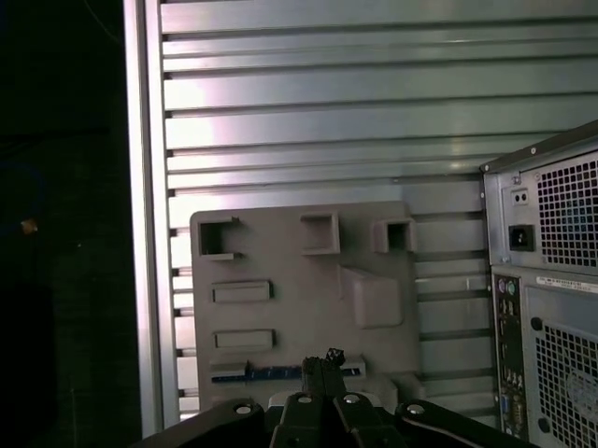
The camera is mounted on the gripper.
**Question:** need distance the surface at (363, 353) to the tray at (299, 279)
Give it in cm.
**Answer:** Approximately 9.6 centimeters.

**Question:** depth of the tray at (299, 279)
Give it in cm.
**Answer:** Approximately 36.1 centimeters.

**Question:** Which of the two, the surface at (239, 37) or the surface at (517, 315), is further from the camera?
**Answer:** The surface at (239, 37).

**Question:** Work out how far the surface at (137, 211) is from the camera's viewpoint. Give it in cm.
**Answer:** Approximately 36.6 centimeters.

